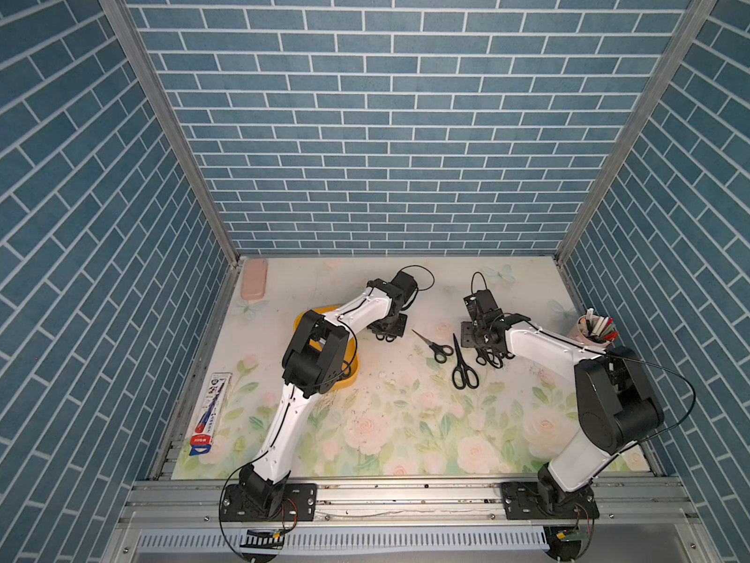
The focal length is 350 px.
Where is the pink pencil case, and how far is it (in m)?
(253, 279), 1.136 m
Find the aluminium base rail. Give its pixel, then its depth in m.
(367, 522), 0.735 m
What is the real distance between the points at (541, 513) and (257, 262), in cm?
107.3
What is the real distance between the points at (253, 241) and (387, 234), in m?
0.47
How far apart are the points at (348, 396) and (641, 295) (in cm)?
80.2
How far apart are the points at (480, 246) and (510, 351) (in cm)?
64.1
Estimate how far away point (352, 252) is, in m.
1.27
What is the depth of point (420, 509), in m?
0.74
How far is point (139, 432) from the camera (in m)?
0.80
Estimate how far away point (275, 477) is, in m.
0.64
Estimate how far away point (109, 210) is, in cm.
70.2
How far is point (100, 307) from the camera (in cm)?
68.1
